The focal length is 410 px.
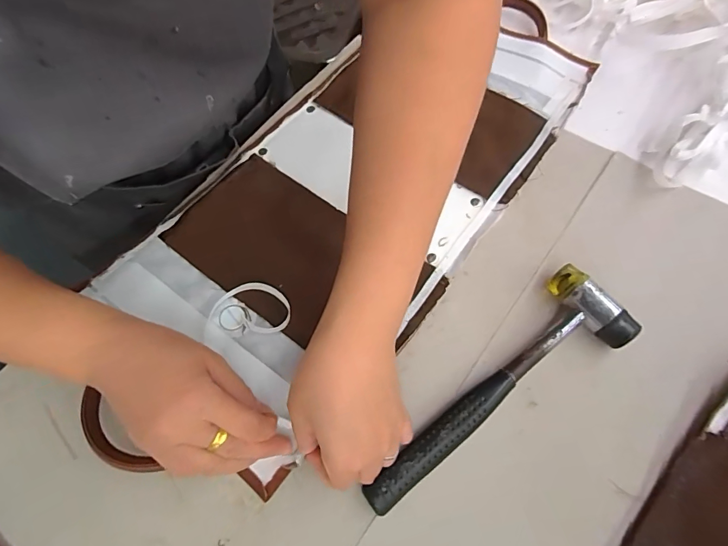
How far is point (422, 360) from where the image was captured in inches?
12.70

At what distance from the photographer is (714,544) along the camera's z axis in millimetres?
250

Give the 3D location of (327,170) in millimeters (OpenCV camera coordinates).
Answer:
(-38, -107, 436)

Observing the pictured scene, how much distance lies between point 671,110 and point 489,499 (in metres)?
0.424

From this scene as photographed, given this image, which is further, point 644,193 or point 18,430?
point 644,193

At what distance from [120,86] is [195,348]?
160 mm

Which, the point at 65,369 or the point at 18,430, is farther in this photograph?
the point at 18,430

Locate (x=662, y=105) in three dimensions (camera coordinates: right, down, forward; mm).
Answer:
(315, -176, 437)

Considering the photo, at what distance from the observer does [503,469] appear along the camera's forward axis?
28.7 centimetres

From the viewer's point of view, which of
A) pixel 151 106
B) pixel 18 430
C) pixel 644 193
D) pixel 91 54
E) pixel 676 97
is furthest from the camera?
pixel 676 97

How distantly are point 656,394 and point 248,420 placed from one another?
0.288 meters

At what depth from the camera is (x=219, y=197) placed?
1.240 ft

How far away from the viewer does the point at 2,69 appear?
15.5 cm

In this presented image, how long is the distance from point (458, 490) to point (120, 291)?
0.979 ft

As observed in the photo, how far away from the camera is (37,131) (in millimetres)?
174

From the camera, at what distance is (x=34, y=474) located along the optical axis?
0.295 metres

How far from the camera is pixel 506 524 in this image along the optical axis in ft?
0.892

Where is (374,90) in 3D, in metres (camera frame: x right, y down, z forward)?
(0.005, -0.098, 0.222)

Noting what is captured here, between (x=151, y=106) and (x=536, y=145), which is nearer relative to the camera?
(x=151, y=106)

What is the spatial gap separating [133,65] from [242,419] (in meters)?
0.200

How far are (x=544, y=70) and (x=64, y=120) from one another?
44.5 cm

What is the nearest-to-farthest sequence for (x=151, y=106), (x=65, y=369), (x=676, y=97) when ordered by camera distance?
(x=151, y=106) < (x=65, y=369) < (x=676, y=97)

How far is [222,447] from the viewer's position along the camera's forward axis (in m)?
0.257
